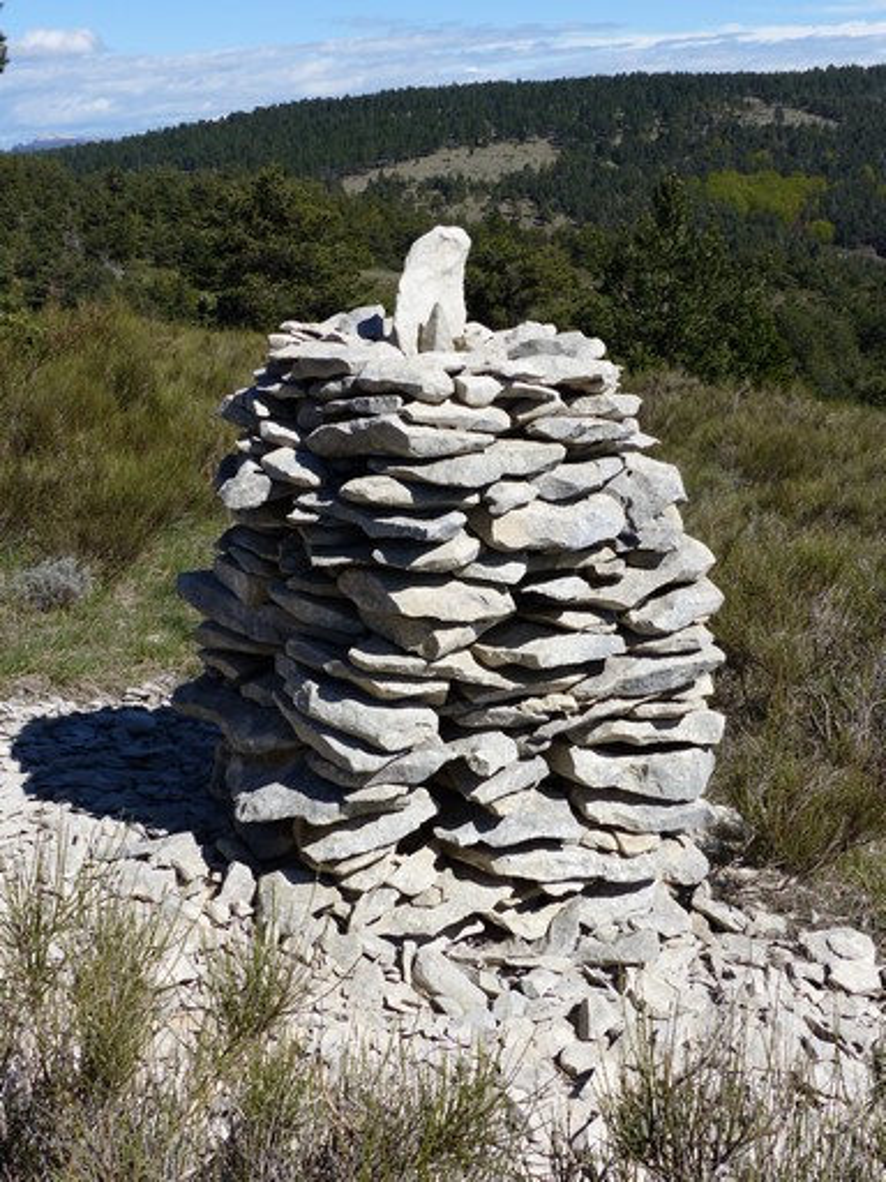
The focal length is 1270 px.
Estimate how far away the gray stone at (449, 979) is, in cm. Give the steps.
Edge pixels: (414, 957), (485, 1010)
Physical size ≈ 21.6 cm
Apparent size = √((485 - 414)² + (1010 - 957)²) = 89 px
Distance from the camera = focal length × physical size / apparent size = 1270 × 21.6 / 89 = 308.2 cm
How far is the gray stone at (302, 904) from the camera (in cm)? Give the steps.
Edge pixels: (257, 899), (340, 899)
Physical size ≈ 21.3 cm
Apparent size = 340 - 257 = 83 px
Distance from the camera = focal length × physical size / apparent size = 1270 × 21.3 / 83 = 325.9 cm
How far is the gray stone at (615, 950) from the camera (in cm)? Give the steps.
Edge pixels: (575, 953), (659, 949)
Physical size ≈ 21.8 cm
Apparent size = √((659 - 575)² + (953 - 949)²) = 84 px
Distance from the camera = focal length × physical size / apparent size = 1270 × 21.8 / 84 = 329.6 cm
